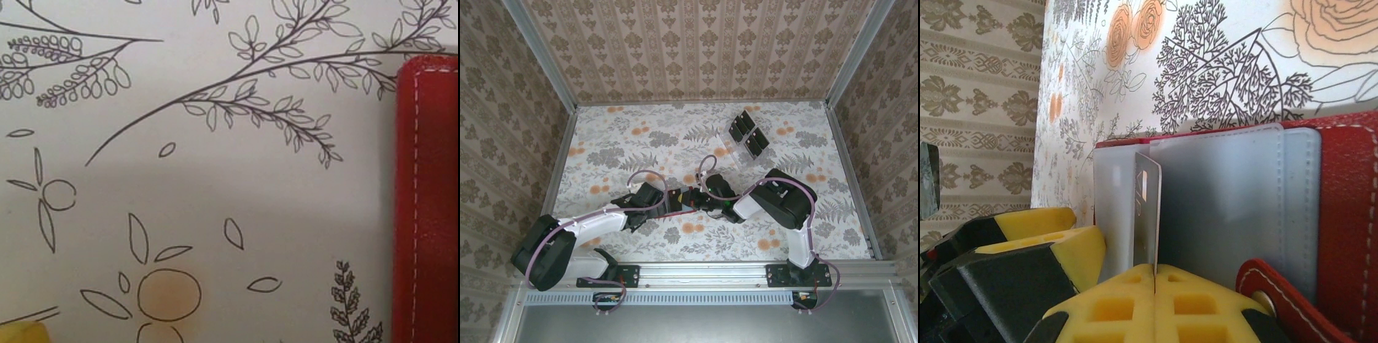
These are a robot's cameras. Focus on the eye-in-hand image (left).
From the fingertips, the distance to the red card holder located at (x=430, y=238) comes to 35 mm.
